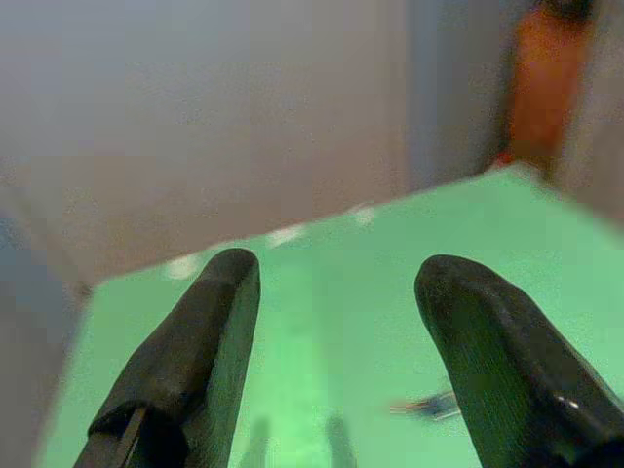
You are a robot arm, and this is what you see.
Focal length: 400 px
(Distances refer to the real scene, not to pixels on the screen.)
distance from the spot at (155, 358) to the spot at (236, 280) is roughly 2 centimetres
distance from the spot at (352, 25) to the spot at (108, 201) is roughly 66 centimetres
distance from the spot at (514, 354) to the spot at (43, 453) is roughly 39 centimetres
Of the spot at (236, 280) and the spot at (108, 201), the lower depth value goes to the spot at (236, 280).
